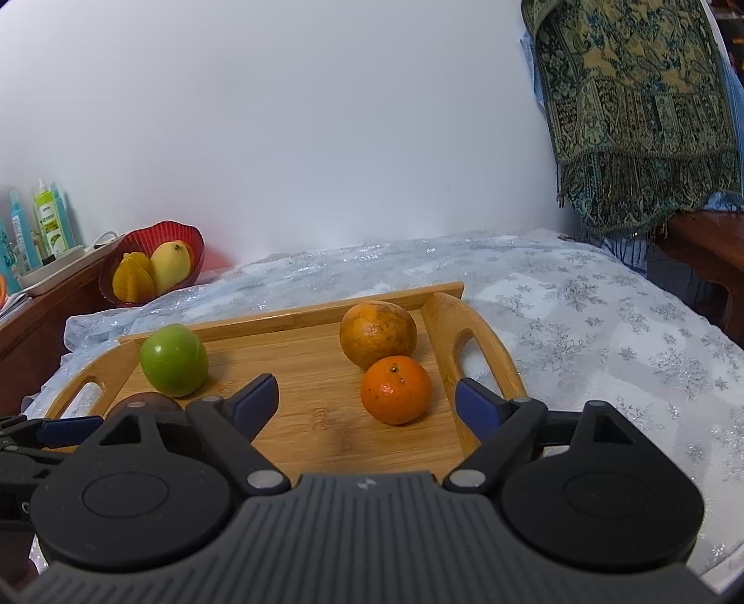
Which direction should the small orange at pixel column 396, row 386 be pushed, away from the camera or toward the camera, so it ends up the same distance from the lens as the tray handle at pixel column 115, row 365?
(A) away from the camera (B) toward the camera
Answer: (A) away from the camera
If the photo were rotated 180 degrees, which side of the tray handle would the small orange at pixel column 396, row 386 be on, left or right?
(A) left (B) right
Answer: (A) left
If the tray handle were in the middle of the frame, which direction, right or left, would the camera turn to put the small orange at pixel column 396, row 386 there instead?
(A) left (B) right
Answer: (B) right
